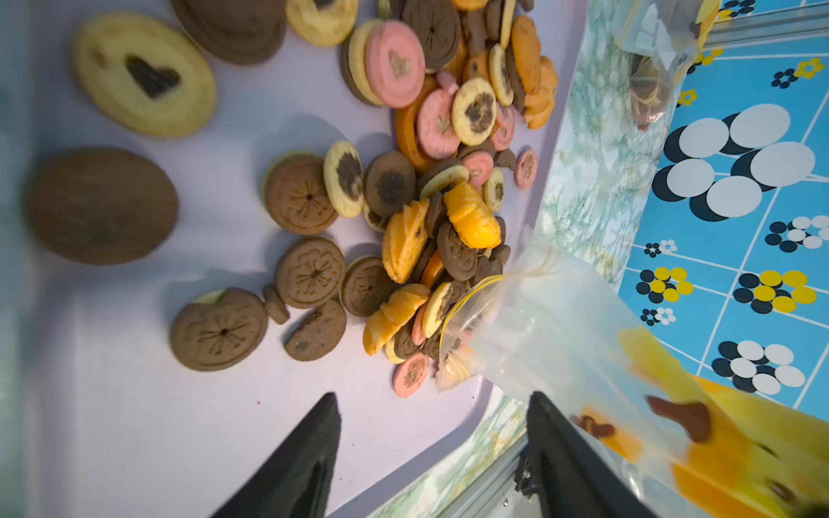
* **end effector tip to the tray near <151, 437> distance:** 0.09 metres
